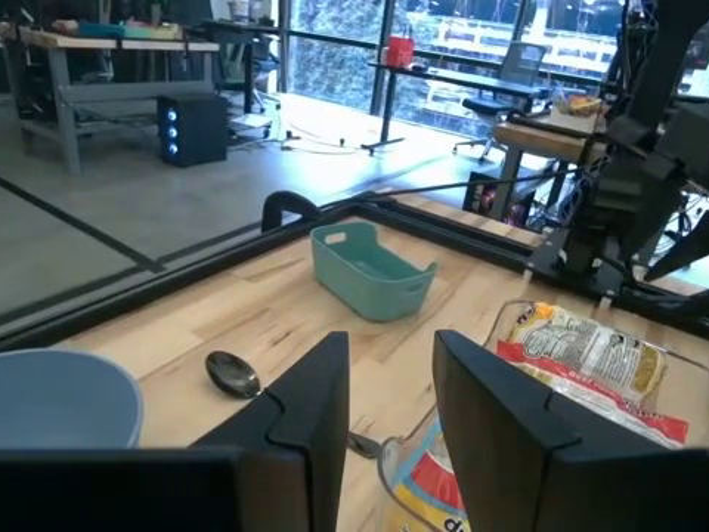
Question: Please tell me the depth of point (452, 135) as seen from the camera.
Answer: 4.95 m

Question: Estimate depth: point (28, 229).
Answer: 2.51 m

Question: which one is more distant point (365, 504) or point (387, 34)
Answer: point (387, 34)

Question: please estimate depth for point (251, 281)
Answer: 0.59 m

Question: Where along the depth axis is point (508, 25), counting from the camera?
Answer: 4.23 m

Question: distance camera point (321, 302)
Answer: 0.57 m

Question: How far would I have to move to get from point (365, 504) to point (321, 302) in a straight line?
Answer: 0.27 m

